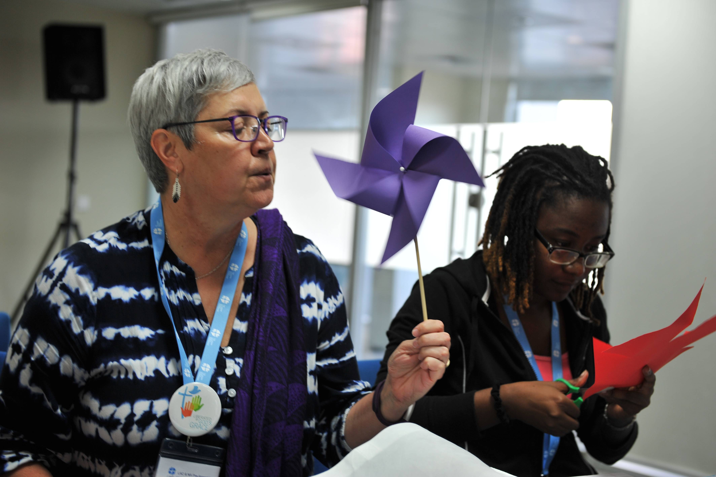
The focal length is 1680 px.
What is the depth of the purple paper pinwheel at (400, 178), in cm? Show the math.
Edge pixels: (422, 72), (380, 262)
Physical span ≈ 25.9 cm
Span in pixels = √((422 - 380)² + (262 - 72)²) = 195 px
Distance from the camera = focal length × physical span / span in pixels = 1680 × 25.9 / 195 = 223.1 cm
